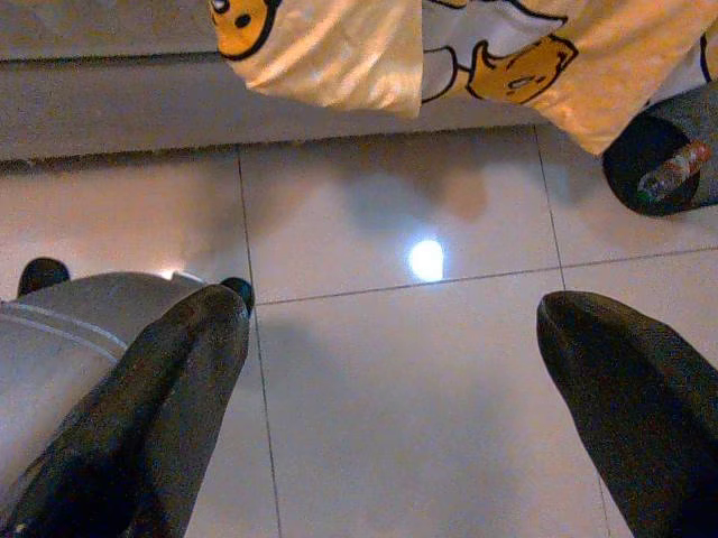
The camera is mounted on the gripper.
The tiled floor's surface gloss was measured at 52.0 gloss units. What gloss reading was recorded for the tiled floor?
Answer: The tiled floor's gloss was measured at 52.0 gloss units.
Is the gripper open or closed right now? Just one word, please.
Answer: Open
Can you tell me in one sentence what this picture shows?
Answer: Two dark gripper fingers are held apart above a shiny tiled floor, with patterned yellow and white fabric hanging at the top and grey objects at the sides.
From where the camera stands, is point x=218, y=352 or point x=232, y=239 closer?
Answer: point x=218, y=352
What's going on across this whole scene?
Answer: The camera looks down past two dark gripper fingers at a pale, glossy tiled floor with a bright light reflected in it. Yellow and white fabric with cartoon figures hangs down at the top, next to a grey ledge. A dark grey cylinder with something colourful in its open end is on the right, and a rounded grey object with black parts is on the left.
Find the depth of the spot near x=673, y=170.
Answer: 0.713 m
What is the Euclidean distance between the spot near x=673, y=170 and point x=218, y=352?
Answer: 0.837 m
